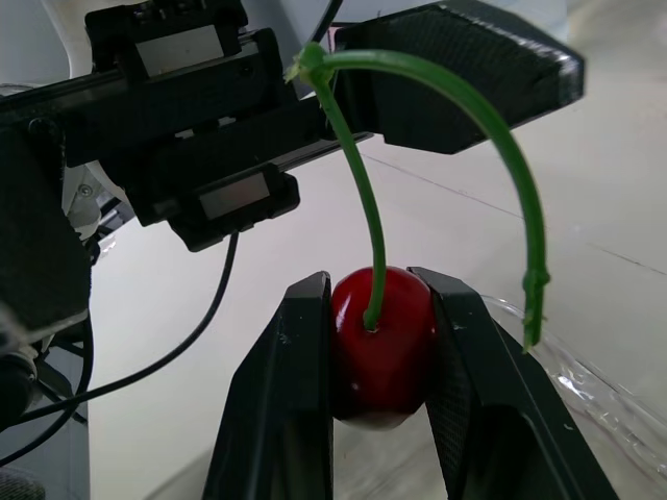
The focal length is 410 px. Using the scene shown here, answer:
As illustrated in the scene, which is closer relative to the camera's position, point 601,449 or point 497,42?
point 497,42

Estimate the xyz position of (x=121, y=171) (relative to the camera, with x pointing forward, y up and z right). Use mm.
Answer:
(95, 19, -50)

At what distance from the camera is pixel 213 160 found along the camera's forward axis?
0.101m

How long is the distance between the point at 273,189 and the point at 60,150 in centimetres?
4.9

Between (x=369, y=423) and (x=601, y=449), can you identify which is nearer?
(x=369, y=423)

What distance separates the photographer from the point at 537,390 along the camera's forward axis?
61 millimetres

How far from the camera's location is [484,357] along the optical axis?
6.2cm

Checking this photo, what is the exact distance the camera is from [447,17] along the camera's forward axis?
6.5 cm

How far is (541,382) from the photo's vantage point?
0.202 ft

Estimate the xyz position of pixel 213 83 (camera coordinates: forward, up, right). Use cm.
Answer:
(9.7, 4.0, -2.9)

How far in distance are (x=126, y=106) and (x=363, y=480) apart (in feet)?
0.715

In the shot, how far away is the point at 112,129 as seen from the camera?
0.295 ft

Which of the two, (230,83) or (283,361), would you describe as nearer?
(283,361)

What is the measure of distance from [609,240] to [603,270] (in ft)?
0.088

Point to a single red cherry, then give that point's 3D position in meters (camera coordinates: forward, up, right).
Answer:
[380,355], at (0.071, -0.018, 0.008)

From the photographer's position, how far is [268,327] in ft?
0.225

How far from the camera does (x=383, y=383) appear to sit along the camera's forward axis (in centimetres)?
7.0

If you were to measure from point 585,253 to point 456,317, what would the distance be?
247mm
